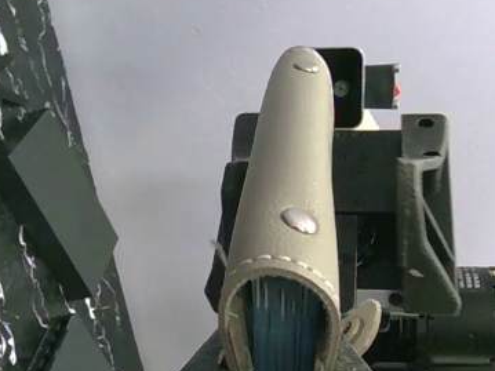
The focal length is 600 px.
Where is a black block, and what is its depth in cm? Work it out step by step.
Position in the image: (36, 170)
Opposite edges: (10, 124), (99, 278)
Apparent span = sqrt((99 - 10)^2 + (278 - 124)^2) = 178 px
Physical span ≈ 16.6 cm
Depth = focal length * physical span / apparent span = 600 * 16.6 / 178 = 56.0 cm
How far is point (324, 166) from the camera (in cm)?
12.7
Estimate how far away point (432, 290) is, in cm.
22.7
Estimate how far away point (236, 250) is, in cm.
10.3
